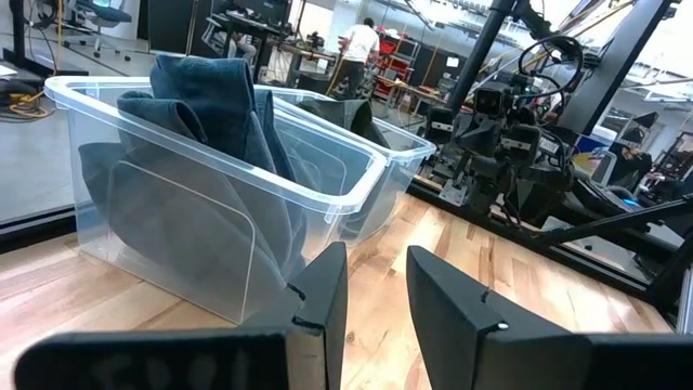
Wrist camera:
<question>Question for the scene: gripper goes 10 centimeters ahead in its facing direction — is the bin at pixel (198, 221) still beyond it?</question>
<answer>yes</answer>
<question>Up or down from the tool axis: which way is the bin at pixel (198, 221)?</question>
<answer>down</answer>
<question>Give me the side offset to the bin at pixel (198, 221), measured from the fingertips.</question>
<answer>138 millimeters left</answer>
